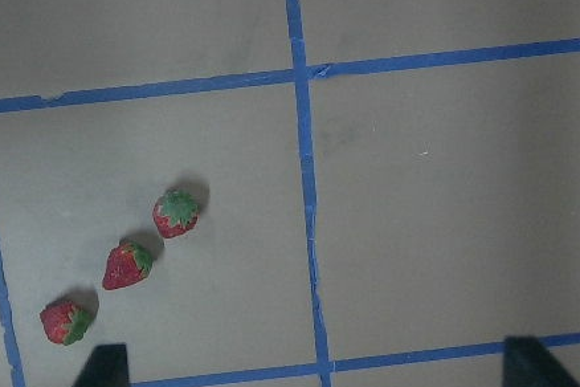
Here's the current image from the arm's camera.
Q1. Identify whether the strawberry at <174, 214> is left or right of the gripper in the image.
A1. Compared with the jaws, the strawberry at <174, 214> is off to the left.

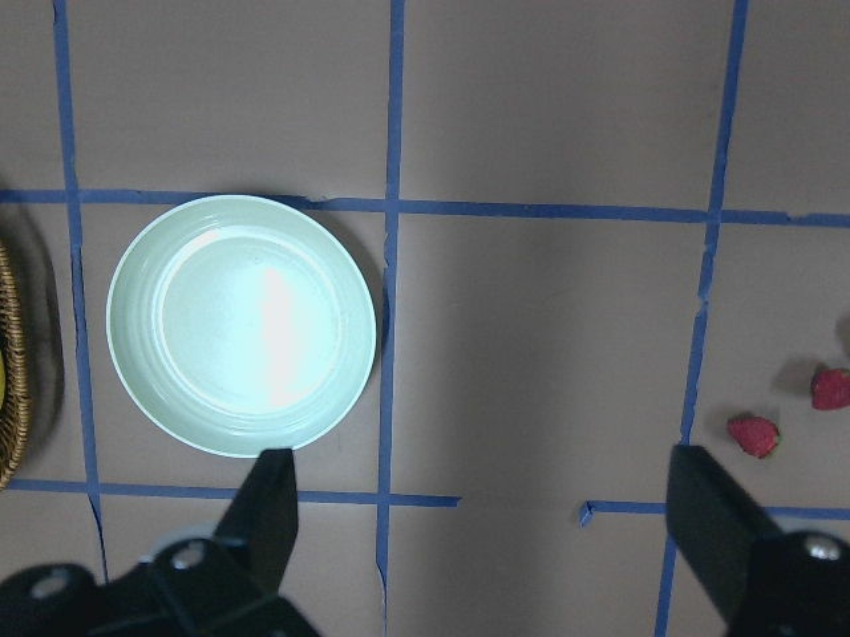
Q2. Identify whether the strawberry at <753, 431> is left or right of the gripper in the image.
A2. Compared with the jaws, the strawberry at <753, 431> is off to the right.

